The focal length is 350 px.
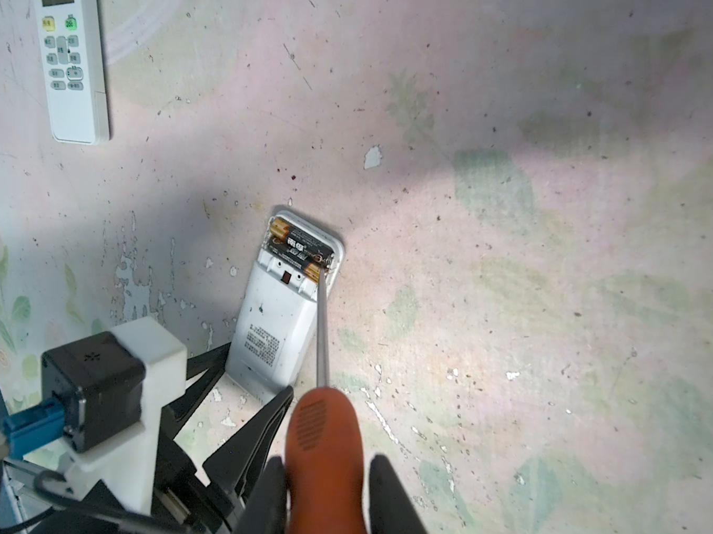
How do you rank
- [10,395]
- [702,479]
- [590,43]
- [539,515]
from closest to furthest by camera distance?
1. [590,43]
2. [702,479]
3. [539,515]
4. [10,395]

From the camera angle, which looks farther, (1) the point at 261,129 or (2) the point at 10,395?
(2) the point at 10,395

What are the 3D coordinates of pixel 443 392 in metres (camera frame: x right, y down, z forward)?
(0.052, 0.072, 0.223)

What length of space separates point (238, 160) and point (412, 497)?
0.808ft

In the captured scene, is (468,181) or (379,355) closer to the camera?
(468,181)

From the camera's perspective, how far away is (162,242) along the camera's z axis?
27.7 centimetres

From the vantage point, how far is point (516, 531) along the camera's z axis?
227 millimetres

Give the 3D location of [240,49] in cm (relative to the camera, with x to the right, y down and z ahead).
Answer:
(-7.3, -12.7, 21.8)

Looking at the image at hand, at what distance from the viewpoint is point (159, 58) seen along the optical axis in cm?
24.0

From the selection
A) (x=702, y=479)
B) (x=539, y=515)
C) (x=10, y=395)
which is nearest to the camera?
(x=702, y=479)

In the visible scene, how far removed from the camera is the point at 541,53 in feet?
0.56

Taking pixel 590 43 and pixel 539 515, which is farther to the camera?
pixel 539 515

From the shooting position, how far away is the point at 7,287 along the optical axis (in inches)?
14.94

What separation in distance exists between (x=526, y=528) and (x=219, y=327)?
0.793 feet

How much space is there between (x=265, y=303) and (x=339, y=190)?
86 millimetres

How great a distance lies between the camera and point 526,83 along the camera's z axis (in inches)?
6.88

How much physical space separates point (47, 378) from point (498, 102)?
0.23 metres

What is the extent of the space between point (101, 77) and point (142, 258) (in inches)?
5.25

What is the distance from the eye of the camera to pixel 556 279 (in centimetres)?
18.8

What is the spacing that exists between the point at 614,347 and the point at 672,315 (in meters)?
0.03

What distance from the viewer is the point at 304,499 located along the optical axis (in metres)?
0.07

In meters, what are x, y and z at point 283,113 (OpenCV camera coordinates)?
(-0.046, -0.089, 0.218)

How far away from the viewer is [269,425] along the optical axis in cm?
22.1
